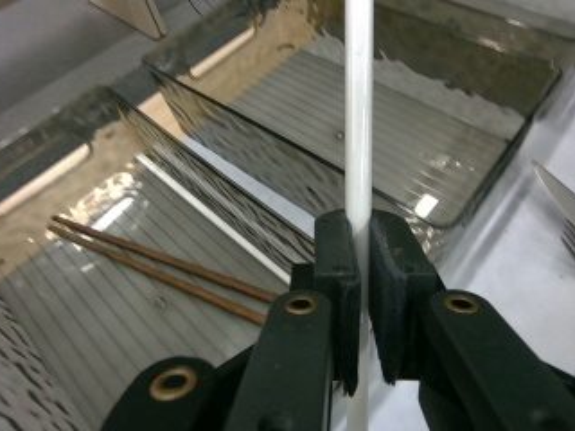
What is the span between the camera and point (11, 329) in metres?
0.265

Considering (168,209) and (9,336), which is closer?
(9,336)

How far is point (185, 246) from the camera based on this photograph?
0.294m

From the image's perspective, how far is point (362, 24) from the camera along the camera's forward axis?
0.084 m

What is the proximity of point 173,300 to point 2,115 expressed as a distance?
160.7 cm

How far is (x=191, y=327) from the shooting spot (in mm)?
260

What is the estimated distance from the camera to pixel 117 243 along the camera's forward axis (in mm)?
301

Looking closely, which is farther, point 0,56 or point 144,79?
point 0,56

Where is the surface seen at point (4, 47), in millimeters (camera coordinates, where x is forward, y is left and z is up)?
(1753, 1191, 712)

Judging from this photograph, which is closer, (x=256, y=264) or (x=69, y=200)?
(x=256, y=264)

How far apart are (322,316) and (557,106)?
14.01 inches

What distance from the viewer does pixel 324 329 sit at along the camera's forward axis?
62 mm

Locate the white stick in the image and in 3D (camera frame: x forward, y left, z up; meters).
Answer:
(358, 115), at (0.082, -0.015, 0.021)

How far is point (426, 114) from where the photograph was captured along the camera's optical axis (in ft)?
1.077

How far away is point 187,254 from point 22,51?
1898 mm

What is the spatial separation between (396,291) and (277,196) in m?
0.240

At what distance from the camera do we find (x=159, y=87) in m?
0.316

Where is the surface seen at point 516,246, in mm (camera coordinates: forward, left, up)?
(255, -158, -22)
